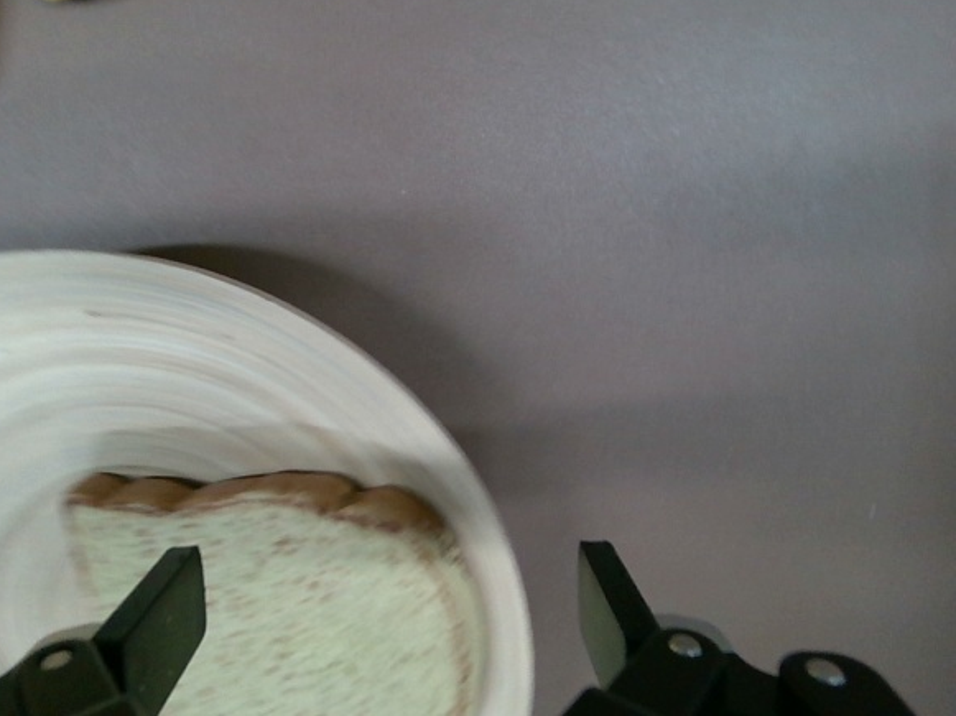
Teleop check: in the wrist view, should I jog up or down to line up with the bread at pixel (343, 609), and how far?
1.7 inches down in the wrist view.
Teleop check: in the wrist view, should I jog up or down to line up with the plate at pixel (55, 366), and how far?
1.6 inches up in the wrist view.
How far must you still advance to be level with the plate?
Still 2.2 inches.
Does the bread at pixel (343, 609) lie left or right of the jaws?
Confirmed: left.
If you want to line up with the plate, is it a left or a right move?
My answer: left.
